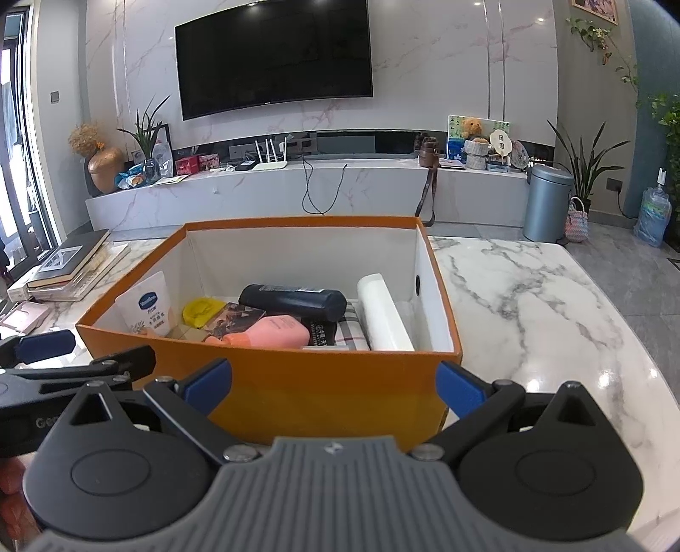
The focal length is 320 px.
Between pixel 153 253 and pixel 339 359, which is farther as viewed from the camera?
pixel 153 253

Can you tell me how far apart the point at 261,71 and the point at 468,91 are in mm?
1176

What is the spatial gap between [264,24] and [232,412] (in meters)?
1.919

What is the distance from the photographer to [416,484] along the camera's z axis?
4.6 centimetres

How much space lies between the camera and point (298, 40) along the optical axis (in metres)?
1.345

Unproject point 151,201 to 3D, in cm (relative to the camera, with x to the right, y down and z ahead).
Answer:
(-122.3, -56.7, 181.9)

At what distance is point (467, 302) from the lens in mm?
388

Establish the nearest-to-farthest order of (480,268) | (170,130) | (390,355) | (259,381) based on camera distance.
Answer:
(390,355), (259,381), (480,268), (170,130)

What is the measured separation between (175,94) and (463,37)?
5.928 feet

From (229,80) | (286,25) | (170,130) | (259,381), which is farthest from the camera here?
(170,130)

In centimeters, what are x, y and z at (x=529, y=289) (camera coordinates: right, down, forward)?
(28.2, 0.4, 40.2)

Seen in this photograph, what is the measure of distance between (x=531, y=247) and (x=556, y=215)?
3.733 ft

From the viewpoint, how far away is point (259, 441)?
227 mm

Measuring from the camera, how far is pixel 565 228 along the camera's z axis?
140.1cm

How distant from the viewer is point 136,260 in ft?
1.836

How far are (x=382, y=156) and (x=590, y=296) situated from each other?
1.587 m

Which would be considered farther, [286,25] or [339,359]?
[286,25]

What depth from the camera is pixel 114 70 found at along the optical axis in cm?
150.7

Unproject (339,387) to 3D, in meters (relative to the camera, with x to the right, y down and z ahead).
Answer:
(0.002, 0.058, 0.178)

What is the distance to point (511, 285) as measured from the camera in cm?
41.5

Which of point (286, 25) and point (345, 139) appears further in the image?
point (345, 139)

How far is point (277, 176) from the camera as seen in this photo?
165.0cm

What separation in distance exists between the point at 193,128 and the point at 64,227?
1385mm
